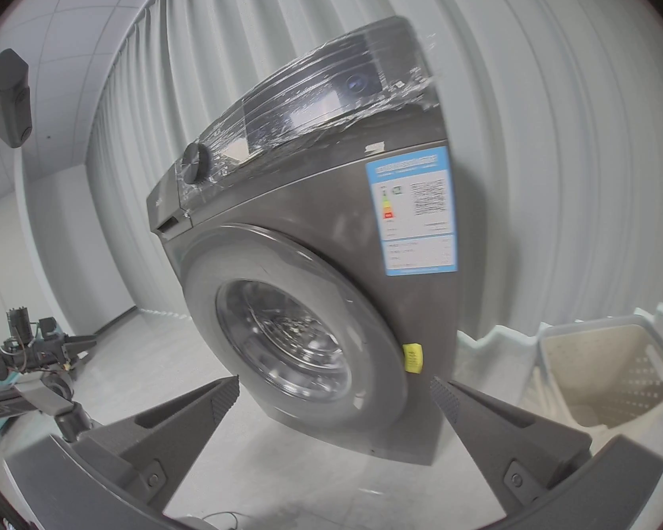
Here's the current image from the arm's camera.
How far apart, point to point, are the spot at (211, 223) and the spot at (444, 236), in meters? Just the number.
Answer:
0.310
In this picture, how far from the camera is the spot at (360, 363), in meters? Just the number.
Answer:
0.281
Compute the depth of the spot at (163, 304) in camera coordinates. Use meters. Just the number.
Answer:
1.932
Can you tell me which is farther away, the spot at (321, 89) or the spot at (211, 223)?
Answer:
spot at (211, 223)
